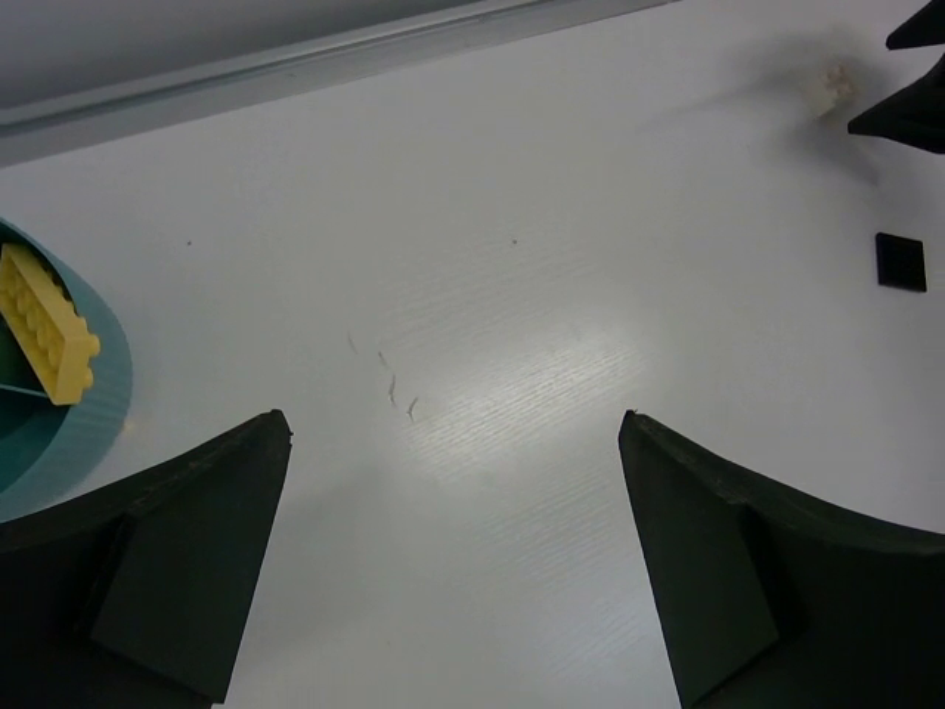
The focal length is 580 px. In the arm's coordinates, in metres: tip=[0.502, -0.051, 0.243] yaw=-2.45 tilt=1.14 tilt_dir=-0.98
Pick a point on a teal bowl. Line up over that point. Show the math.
Teal bowl: at (47, 468)
Spot straight below the gripper: (389, 474)
Offset right in the picture: about -0.156 m
Offset up in the picture: about -0.003 m
Picture right, in the arm's axes = (cos(yaw), sin(yaw)) = (cos(-2.45), sin(-2.45)) = (-0.770, -0.638)
Picture up, in the arm's axes = (-sin(yaw), cos(yaw)) = (0.638, -0.770)
Move = offset right * picture right + offset up * picture up = -0.156 * (-0.770, -0.638) + (-0.003) * (0.638, -0.770) = (0.118, 0.102) m
New position = tip + move = (0.502, -0.051) + (0.118, 0.102) = (0.620, 0.051) m
Length of the move = sqrt(0.118^2 + 0.102^2) = 0.156 m
Lined up to begin with (within 0.02 m)? 0.156 >= 0.02, so no
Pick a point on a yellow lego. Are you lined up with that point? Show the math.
Yellow lego: at (56, 343)
Spot straight below the gripper: (389, 474)
Offset right in the picture: about -0.149 m
Offset up in the picture: about 0.047 m
Picture right, in the arm's axes = (cos(yaw), sin(yaw)) = (cos(-2.45), sin(-2.45)) = (-0.770, -0.638)
Picture up, in the arm's axes = (-sin(yaw), cos(yaw)) = (0.638, -0.770)
Move = offset right * picture right + offset up * picture up = -0.149 * (-0.770, -0.638) + 0.047 * (0.638, -0.770) = (0.145, 0.059) m
New position = tip + move = (0.502, -0.051) + (0.145, 0.059) = (0.647, 0.008) m
Length of the move = sqrt(0.145^2 + 0.059^2) = 0.157 m
Lined up (within 0.02 m)? 0.157 >= 0.02, so no
